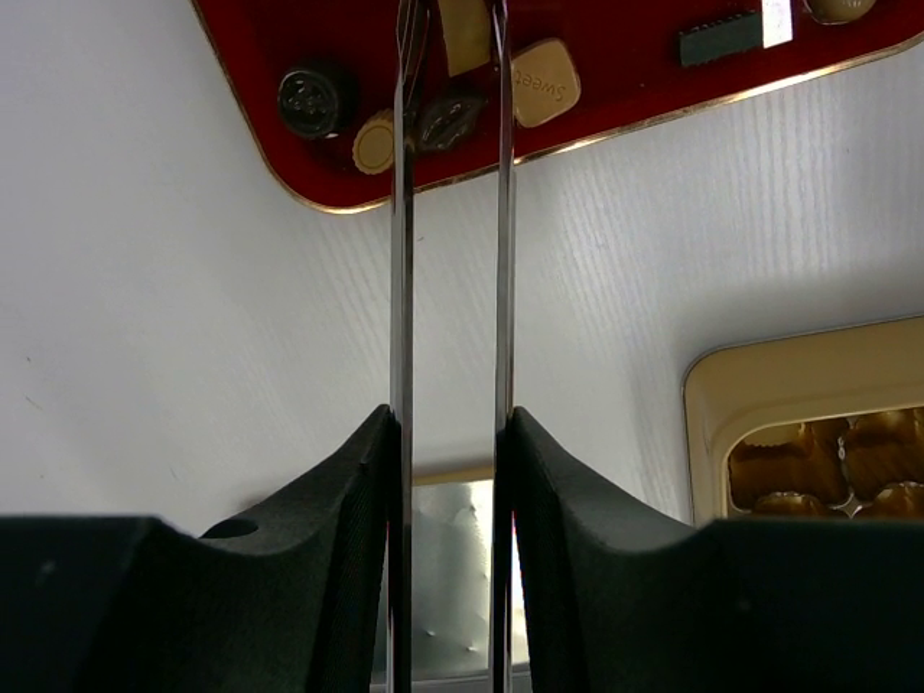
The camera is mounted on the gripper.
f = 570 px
**Hey, how wide's the chocolate @ (319,93)? Measure in mm.**
28

**What's the camera's distance to the chocolate @ (319,93)? Measure in mm.**
200

**Along the viewing direction, how far away is the red tray @ (637,85)? Measure in mm.**
201

